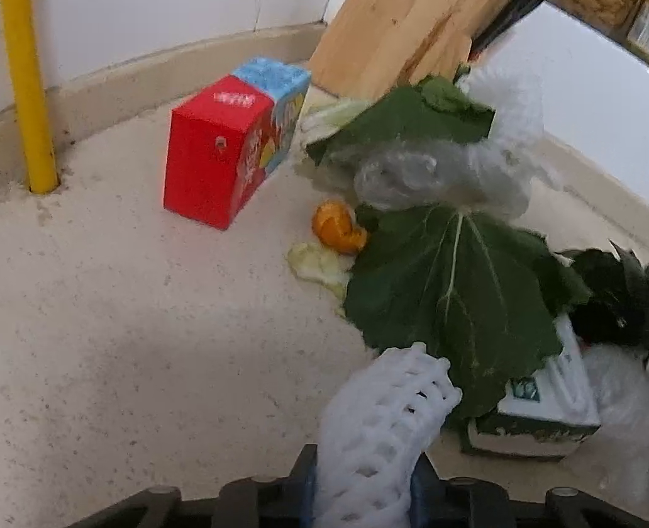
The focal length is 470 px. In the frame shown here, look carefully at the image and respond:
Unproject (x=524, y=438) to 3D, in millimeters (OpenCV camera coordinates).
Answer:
(84, 72, 174)

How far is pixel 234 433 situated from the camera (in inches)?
6.96

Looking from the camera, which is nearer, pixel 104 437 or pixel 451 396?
pixel 451 396

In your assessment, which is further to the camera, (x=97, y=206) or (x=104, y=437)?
(x=97, y=206)

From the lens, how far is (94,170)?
0.275 meters

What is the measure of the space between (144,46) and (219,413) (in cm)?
29.0

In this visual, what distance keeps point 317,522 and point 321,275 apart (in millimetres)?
165

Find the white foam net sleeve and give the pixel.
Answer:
(385, 435)

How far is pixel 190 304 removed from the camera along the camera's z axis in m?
0.219

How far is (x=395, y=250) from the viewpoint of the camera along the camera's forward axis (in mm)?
247

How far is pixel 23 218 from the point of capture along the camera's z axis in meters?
0.230

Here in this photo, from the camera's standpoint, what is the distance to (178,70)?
1.156 ft

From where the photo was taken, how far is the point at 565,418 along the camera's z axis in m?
0.168

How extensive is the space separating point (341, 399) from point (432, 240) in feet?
0.436

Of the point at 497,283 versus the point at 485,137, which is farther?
the point at 485,137

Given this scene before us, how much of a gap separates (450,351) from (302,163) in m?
0.191

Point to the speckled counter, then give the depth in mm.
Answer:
(77, 321), 194 mm

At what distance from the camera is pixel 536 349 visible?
0.178m

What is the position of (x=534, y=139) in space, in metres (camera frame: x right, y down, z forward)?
(0.143, -0.091, 0.294)
